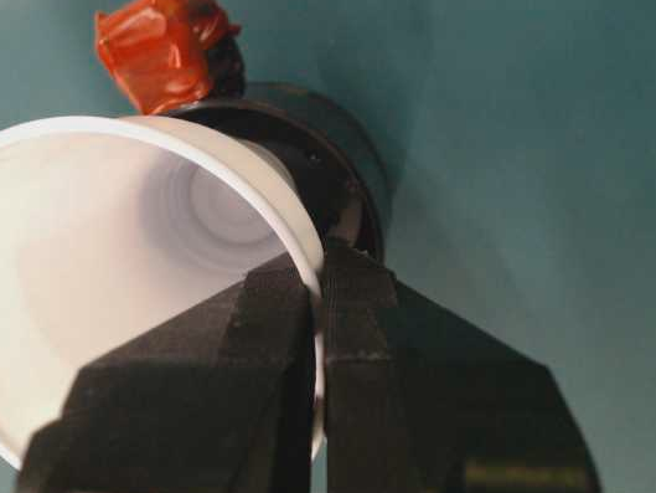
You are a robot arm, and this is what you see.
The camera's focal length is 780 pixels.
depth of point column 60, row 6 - 24.4 cm
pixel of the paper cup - column 113, row 291
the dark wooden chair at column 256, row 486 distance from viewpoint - Dark wooden chair not found
